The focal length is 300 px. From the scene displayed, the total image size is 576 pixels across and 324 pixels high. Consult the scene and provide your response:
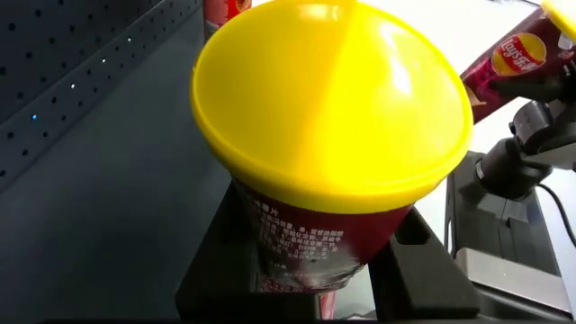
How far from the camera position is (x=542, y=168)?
1.454ft

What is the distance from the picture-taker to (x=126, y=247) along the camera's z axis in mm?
256

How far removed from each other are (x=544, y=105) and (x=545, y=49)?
4.22 inches

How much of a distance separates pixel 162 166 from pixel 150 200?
4.1 cm

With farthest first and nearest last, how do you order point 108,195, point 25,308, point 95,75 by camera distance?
point 95,75 > point 108,195 > point 25,308

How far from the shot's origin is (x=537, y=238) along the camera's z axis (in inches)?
17.85

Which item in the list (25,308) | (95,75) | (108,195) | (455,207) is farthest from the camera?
(455,207)

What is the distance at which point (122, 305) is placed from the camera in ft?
0.75

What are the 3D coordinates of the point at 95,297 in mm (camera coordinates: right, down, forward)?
(-150, 102, 230)

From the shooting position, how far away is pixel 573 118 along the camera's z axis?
36.1 cm

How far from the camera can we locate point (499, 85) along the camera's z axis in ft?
1.20

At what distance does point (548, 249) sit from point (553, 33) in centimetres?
31.7

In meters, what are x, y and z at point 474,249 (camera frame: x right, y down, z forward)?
(0.283, 0.124, 0.439)

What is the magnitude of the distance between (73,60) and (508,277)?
1.972 feet

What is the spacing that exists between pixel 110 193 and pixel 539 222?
24.07 inches

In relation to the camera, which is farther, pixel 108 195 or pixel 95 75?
pixel 95 75

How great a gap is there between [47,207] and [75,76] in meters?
0.14

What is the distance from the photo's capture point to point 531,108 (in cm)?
41.9

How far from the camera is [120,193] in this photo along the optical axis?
286 mm

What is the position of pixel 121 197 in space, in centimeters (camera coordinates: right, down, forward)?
(-16.0, 2.9, 28.2)

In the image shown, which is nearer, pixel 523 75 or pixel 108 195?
pixel 108 195

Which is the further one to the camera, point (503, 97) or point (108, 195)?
point (503, 97)

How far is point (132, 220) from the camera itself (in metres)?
0.27
